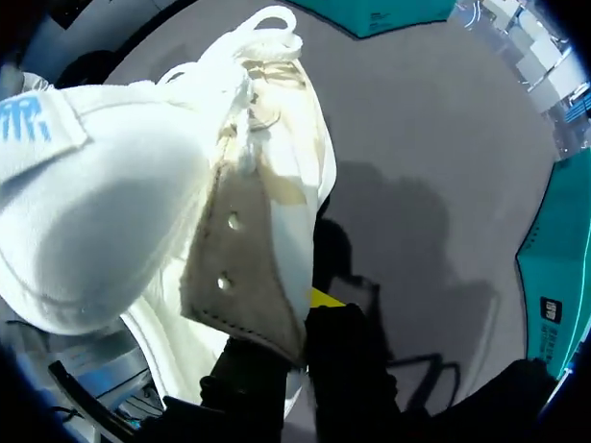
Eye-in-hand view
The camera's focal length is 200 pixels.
spatial distance the spot at (364,229) to the spot at (381,46) (centimetres): 28
the spot at (364,229) z-depth (centimetres): 20
the spot at (343,233) ↔ the spot at (396,241) distance (centimetres): 6
the spot at (403,240) range from camera (centimetres): 19
distance camera to the spot at (396,241) (centimetres): 19
the spot at (355,68) depth (centimetres): 21
